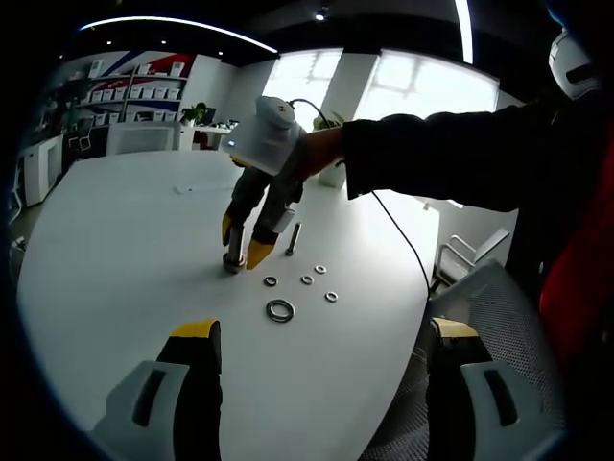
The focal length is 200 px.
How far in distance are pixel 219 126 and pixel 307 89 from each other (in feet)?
5.133

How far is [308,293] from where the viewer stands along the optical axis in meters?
0.287

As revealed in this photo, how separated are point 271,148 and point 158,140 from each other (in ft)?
3.613

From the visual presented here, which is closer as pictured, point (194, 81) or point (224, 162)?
point (224, 162)

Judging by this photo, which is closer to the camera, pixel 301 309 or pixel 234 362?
pixel 234 362

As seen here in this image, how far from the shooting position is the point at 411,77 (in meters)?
1.820

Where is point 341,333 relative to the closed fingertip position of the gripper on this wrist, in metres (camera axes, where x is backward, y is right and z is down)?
(-0.122, 0.026, 0.067)

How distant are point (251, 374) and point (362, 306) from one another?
0.644ft

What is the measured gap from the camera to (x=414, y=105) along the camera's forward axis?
1.926 meters

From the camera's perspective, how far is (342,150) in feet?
0.764

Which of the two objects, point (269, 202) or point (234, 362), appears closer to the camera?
point (234, 362)

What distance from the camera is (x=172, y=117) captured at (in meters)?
2.742

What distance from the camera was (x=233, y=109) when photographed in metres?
3.752

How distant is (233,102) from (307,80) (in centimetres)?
211.2

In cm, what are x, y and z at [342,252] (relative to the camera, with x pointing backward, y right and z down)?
(-43.4, 5.4, 3.5)

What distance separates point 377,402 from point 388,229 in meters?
0.607

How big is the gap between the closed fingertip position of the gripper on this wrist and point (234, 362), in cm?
11.4

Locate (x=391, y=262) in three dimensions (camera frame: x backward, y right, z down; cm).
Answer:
(-47.2, 18.2, 6.6)

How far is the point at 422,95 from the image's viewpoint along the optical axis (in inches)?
71.88

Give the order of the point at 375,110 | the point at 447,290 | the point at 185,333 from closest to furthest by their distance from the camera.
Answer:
the point at 185,333 < the point at 447,290 < the point at 375,110

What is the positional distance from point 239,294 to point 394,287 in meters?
0.290

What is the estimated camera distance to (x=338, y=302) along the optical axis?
29.2 centimetres

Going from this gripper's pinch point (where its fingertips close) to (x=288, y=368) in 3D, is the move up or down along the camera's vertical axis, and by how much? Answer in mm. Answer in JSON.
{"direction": "down", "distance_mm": 76}

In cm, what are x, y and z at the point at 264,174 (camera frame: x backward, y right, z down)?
(-24.3, -6.8, -7.8)

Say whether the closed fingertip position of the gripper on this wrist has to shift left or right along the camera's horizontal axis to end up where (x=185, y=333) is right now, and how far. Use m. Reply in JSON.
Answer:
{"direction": "left", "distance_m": 0.064}

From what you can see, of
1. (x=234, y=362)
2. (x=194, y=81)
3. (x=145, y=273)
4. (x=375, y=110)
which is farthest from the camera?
(x=194, y=81)

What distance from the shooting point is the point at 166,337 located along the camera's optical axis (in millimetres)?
143
